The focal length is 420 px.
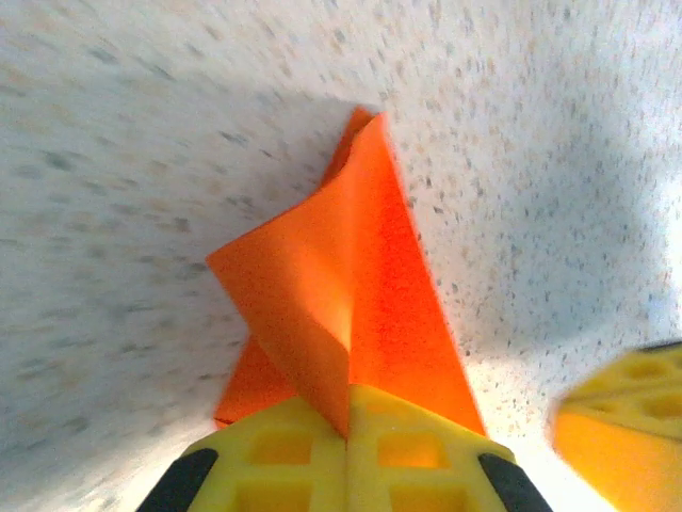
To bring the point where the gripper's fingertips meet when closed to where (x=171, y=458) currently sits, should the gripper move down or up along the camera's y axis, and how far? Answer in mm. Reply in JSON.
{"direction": "down", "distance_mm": 18}

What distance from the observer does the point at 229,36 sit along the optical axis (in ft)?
0.350

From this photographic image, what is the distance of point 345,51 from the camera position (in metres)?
0.123

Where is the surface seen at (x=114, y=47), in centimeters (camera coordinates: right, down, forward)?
(-5.2, -4.8, 9.5)

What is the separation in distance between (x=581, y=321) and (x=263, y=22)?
0.576 ft

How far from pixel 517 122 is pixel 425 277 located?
7.4 cm

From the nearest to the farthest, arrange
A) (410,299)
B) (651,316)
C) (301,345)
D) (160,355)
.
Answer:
(301,345), (160,355), (410,299), (651,316)

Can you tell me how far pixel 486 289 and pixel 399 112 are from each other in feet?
0.239

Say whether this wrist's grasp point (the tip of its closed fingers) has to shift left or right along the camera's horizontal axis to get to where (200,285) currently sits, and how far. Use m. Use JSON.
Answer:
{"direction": "left", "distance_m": 0.038}

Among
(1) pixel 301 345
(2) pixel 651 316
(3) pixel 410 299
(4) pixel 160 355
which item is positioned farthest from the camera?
(2) pixel 651 316

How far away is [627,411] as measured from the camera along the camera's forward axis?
0.355 ft

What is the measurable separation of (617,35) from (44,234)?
0.763ft

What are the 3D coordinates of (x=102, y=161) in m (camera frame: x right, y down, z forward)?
(-0.055, -0.022, 0.095)

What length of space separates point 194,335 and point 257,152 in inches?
2.02

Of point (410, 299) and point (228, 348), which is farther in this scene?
point (410, 299)

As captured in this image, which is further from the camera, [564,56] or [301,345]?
[564,56]

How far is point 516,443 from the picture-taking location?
0.170 meters

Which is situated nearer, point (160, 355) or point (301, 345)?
point (301, 345)

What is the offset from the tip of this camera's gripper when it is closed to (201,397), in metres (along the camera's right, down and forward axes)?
(-0.038, 0.003, 0.016)

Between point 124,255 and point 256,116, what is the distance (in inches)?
1.93

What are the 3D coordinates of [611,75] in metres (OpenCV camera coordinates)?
(0.122, -0.081, 0.185)

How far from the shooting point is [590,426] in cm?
11.0

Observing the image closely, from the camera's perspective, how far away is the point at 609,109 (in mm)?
186

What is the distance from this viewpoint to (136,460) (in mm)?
103

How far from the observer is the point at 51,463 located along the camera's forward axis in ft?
0.310

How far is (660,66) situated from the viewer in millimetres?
203

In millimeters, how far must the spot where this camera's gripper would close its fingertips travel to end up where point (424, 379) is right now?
51
